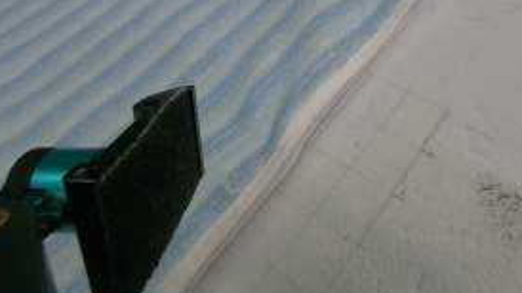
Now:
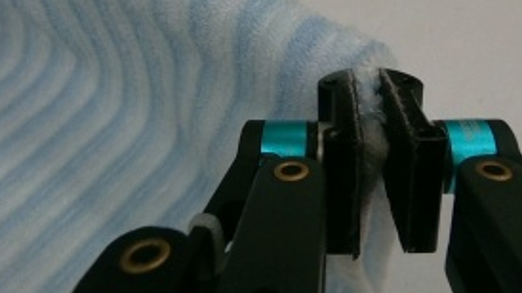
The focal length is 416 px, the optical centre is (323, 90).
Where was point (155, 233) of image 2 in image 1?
on the gripper
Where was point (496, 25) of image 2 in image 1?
out of view
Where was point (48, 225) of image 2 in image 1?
[115, 31]
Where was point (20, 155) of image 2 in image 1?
out of view
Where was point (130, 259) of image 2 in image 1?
on the gripper
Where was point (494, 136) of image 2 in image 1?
on the gripper
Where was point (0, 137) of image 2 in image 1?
out of view
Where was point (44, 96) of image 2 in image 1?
out of view
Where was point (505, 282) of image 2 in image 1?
on the gripper
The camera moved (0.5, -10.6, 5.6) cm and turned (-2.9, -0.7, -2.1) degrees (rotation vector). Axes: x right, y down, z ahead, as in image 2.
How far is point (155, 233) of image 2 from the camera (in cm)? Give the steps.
In image 1: it moves with the camera, so can't triangulate
Estimated depth ≈ 5.8 cm
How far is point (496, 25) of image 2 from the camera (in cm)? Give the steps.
In image 1: out of view, so can't triangulate
Estimated depth ≈ 23.4 cm
